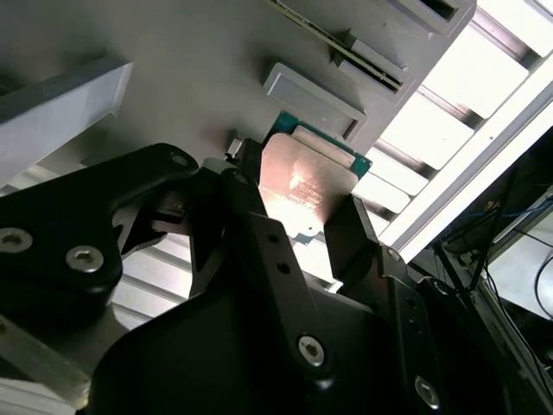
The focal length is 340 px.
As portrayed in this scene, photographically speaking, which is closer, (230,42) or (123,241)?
(123,241)

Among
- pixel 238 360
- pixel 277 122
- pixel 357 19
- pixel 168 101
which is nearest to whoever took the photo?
pixel 238 360

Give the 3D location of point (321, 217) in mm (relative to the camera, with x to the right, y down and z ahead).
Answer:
(21, 5, 155)

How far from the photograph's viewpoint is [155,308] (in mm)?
303

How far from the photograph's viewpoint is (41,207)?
6.9 cm

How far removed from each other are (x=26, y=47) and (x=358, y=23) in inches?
6.96

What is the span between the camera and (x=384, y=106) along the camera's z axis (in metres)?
0.19

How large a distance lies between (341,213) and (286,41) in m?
0.10

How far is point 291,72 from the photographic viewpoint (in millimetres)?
174

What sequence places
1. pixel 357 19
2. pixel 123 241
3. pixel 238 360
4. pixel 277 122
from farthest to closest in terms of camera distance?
pixel 357 19 > pixel 277 122 > pixel 123 241 > pixel 238 360

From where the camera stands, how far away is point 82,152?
0.710 ft

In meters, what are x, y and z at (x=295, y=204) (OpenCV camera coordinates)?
(0.009, -0.001, 0.151)

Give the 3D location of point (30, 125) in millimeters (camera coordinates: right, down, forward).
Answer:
(-87, -29, 121)

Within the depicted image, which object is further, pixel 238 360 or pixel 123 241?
pixel 123 241

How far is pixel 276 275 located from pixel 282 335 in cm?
1.6

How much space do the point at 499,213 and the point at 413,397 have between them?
1.16 metres

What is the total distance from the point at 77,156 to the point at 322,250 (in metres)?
0.18

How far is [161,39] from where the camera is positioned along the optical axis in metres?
0.18

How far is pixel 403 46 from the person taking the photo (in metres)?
0.17

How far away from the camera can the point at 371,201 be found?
0.777ft

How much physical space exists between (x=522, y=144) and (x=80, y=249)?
244 millimetres

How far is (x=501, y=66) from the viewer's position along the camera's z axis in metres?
0.19

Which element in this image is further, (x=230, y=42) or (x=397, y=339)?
(x=230, y=42)
